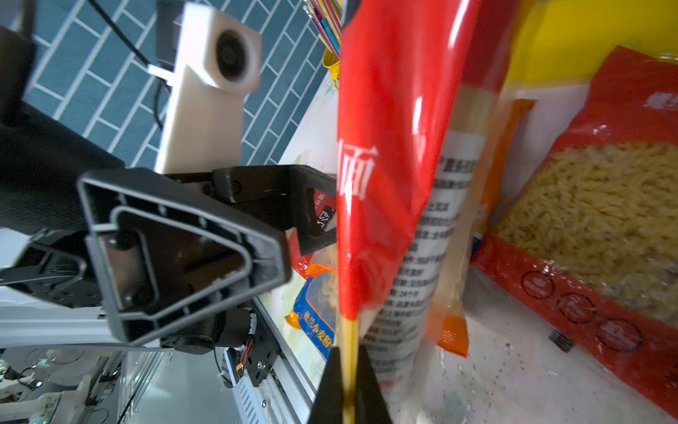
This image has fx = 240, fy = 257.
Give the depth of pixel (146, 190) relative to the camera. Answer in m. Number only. 0.078
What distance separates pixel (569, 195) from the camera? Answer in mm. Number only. 200
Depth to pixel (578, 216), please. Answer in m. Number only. 0.193
